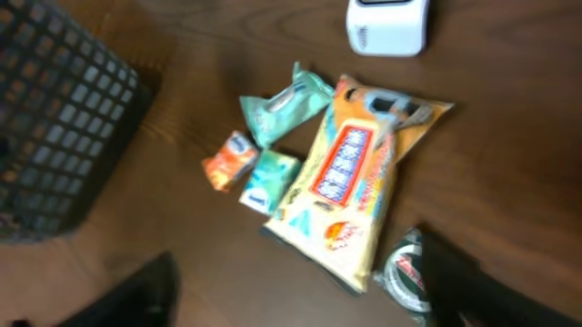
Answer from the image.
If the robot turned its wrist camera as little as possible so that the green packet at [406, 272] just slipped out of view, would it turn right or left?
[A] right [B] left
[B]

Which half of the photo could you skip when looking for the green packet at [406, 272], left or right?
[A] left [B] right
[A]

